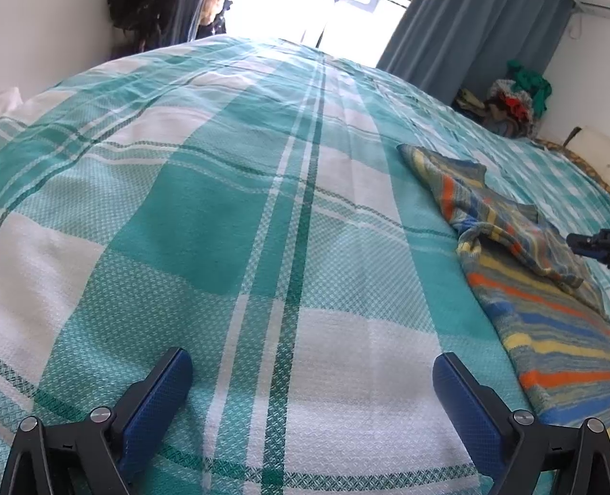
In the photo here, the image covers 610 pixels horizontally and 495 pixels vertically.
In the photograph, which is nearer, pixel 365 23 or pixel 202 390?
pixel 202 390

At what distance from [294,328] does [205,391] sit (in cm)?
4.3

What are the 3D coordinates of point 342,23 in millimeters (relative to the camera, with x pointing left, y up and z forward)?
(-305, 1939, 1997)

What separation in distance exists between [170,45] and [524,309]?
2.46 meters

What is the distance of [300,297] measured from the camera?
0.13 meters

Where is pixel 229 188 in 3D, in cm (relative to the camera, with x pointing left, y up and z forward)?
(4.5, 3.6, 17.2)

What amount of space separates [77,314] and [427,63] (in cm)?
240.2

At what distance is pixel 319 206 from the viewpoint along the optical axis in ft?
0.62

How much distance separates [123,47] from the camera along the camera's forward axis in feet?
4.90

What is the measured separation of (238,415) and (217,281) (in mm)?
57

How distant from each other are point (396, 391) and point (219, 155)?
7.15 inches

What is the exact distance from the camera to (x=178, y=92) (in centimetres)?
27.6

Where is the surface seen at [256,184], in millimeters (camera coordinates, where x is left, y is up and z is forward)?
(31, 40, 185)

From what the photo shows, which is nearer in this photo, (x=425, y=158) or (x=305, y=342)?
(x=305, y=342)

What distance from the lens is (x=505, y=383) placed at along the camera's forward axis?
11.9 centimetres

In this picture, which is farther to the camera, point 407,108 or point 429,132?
point 407,108

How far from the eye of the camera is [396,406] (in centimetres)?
9.6

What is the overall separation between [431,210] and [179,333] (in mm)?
227

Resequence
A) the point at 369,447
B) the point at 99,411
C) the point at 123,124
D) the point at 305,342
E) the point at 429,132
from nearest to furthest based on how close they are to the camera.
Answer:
1. the point at 99,411
2. the point at 369,447
3. the point at 305,342
4. the point at 123,124
5. the point at 429,132

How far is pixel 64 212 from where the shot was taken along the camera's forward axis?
120 millimetres

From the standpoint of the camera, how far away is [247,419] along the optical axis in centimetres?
8.3

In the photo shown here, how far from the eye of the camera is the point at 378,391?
0.10 metres

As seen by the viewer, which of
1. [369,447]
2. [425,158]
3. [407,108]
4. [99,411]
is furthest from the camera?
[407,108]
